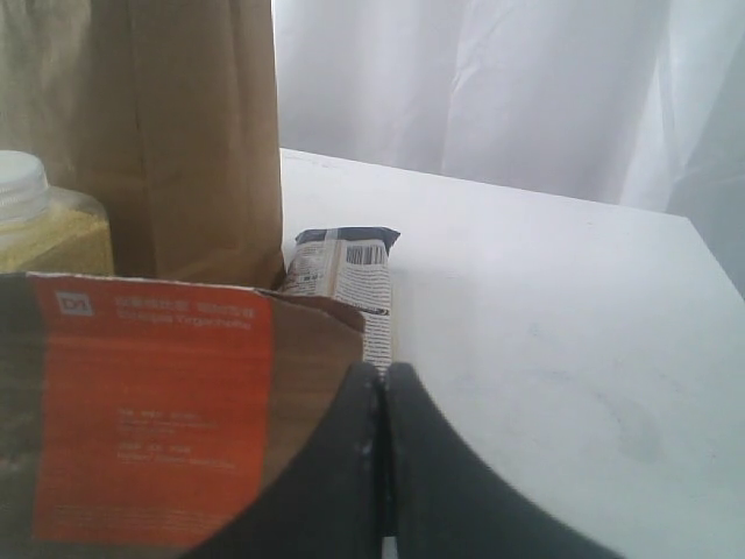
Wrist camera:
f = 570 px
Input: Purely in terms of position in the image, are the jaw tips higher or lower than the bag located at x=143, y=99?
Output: Lower
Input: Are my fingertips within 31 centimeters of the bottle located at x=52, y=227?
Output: Yes
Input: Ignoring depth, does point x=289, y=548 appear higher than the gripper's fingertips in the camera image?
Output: No
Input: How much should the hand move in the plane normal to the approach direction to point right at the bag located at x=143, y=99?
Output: 12.1 centimeters to the left, 4.3 centimeters up
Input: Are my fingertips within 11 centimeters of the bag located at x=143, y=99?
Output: No
